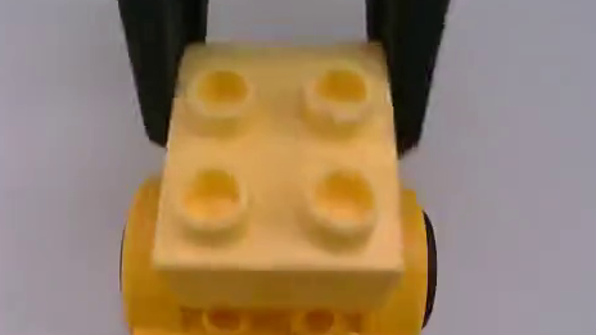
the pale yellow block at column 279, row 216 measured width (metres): 0.031
